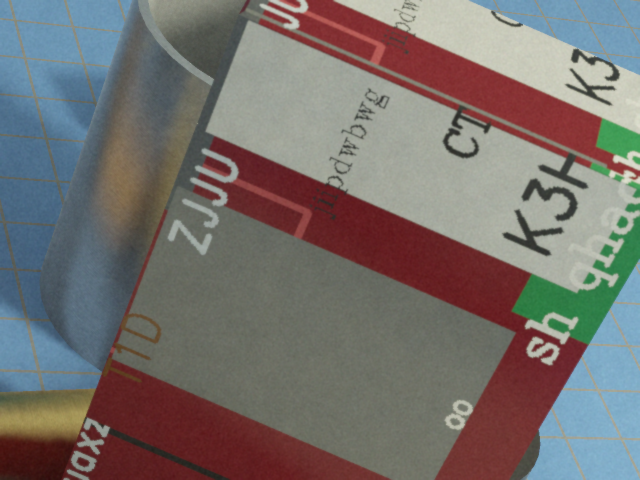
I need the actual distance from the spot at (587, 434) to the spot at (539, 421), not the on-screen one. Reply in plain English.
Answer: Measured point to point, the spot at (587, 434) and the spot at (539, 421) are 8.3 in apart.
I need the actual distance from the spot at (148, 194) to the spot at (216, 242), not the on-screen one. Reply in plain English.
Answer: Measured point to point, the spot at (148, 194) and the spot at (216, 242) are 5.0 in apart.
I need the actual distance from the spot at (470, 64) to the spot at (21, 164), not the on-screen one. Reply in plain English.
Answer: Measured point to point, the spot at (470, 64) and the spot at (21, 164) are 10.5 in apart.
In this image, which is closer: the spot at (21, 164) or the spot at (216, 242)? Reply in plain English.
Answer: Of the spot at (21, 164) and the spot at (216, 242), nearest the camera position is the spot at (216, 242).
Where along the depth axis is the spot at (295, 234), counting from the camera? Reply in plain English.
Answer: The camera sees the spot at (295, 234) at a depth of 15.9 in.
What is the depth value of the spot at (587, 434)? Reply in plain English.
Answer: From where the picture was taken, the spot at (587, 434) is about 24.5 in away.
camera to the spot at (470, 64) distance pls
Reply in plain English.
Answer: The photo places the spot at (470, 64) at a depth of 15.4 in.
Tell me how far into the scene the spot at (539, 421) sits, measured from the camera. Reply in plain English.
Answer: Looking through the camera, the spot at (539, 421) is about 16.4 in away.
